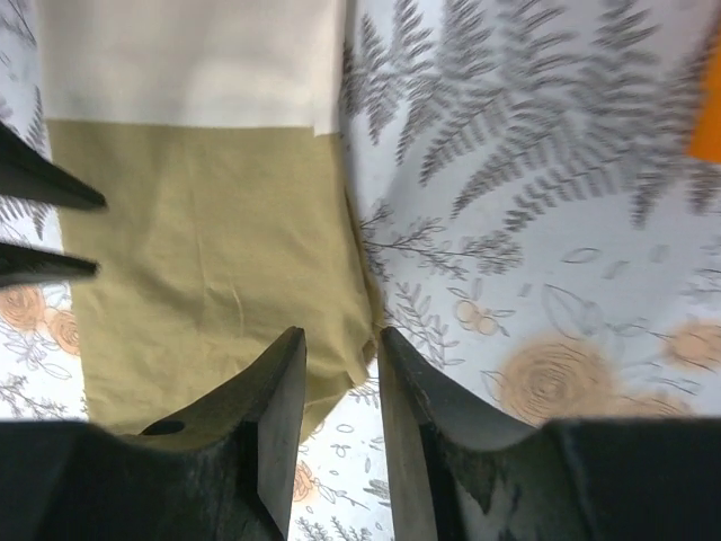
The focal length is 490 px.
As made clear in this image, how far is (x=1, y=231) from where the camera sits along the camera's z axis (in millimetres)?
263

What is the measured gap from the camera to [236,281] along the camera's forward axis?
0.231 meters

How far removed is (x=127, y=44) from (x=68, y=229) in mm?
97

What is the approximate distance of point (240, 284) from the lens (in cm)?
23.1

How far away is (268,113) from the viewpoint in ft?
0.677

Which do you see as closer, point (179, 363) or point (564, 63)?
point (564, 63)

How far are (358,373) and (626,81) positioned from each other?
0.154 m

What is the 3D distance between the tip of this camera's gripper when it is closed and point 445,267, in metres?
0.072

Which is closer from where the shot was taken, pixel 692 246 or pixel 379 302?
pixel 692 246

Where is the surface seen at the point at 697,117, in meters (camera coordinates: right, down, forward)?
(0.107, -0.048, 0.158)

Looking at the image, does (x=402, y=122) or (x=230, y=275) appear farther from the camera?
(x=230, y=275)

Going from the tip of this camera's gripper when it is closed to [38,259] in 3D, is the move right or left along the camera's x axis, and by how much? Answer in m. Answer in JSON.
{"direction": "left", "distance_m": 0.109}

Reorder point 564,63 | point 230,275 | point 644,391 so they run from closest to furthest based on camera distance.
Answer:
1. point 564,63
2. point 644,391
3. point 230,275

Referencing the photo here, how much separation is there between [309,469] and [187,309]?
103mm

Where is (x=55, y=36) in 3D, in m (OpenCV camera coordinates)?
(-0.144, -0.110, 0.223)

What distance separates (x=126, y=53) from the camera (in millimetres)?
216

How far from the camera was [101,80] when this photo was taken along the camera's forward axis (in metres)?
0.222

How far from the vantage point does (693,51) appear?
6.47 inches

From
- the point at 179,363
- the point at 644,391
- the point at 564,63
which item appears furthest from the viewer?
the point at 179,363

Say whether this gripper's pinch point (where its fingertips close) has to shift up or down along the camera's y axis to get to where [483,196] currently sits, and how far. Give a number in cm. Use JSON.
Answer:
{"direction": "up", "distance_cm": 4.9}

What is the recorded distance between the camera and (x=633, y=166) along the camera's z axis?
17.7cm

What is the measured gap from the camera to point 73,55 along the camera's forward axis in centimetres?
22.3

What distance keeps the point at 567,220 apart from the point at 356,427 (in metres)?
0.133

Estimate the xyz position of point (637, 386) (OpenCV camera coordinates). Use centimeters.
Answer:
(11.0, 4.6, 19.6)

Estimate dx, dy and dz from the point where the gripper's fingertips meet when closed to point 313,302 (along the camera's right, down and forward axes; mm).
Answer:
(-16, -5, 73)

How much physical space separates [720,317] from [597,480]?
191 millimetres

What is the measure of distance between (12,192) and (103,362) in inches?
4.44
